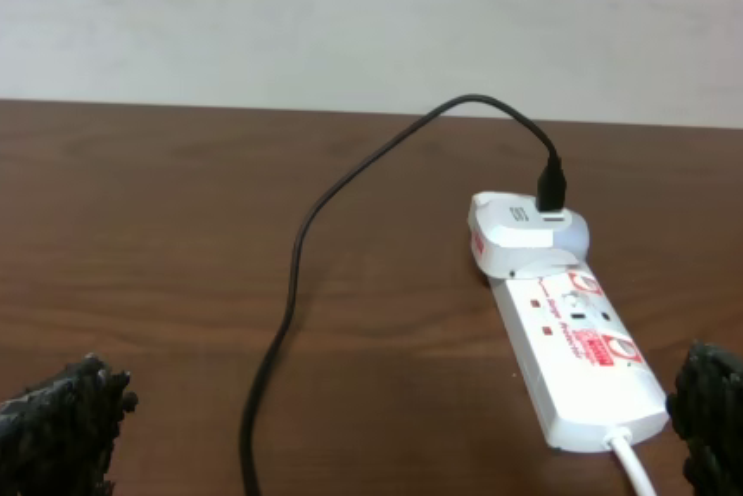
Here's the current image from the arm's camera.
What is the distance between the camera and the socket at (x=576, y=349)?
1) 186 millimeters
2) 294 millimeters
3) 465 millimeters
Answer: 2
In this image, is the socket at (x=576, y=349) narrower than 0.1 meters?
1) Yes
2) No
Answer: 1
